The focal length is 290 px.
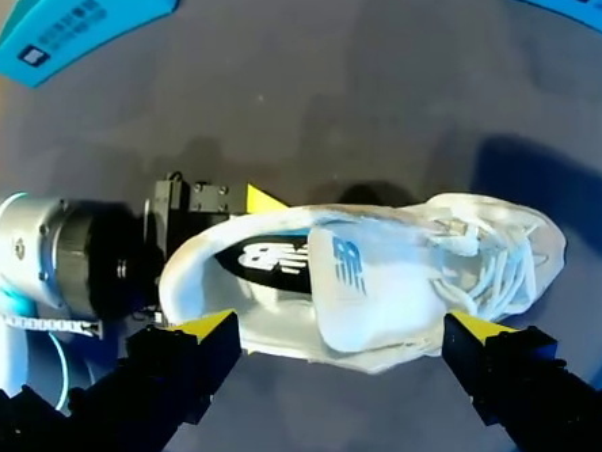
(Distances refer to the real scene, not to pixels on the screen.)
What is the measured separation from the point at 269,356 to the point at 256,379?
0.03m

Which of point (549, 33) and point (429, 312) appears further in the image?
point (549, 33)

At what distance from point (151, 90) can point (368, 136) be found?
0.789 ft

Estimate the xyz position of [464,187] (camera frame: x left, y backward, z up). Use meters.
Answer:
(-0.140, -0.215, 0.032)

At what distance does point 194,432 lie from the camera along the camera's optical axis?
265 mm

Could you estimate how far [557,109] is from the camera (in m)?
0.19

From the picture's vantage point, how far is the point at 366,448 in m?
0.23

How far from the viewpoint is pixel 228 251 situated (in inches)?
7.83

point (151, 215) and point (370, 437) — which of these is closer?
point (151, 215)

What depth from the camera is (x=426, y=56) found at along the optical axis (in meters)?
0.22

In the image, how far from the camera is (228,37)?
0.25 m

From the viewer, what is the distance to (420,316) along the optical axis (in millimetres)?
135

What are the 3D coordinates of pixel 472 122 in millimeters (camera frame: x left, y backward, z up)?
(-153, -212, 94)

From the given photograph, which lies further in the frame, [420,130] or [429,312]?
[420,130]

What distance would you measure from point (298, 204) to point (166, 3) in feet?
0.99

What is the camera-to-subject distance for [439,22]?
0.21 metres

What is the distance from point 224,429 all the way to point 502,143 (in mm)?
419

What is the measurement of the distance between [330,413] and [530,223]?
0.808 feet

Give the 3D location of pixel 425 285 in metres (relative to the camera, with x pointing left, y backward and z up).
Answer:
(-0.064, -0.138, -0.032)

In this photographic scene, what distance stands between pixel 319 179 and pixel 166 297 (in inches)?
6.07

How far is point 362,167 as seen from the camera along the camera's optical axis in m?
0.23
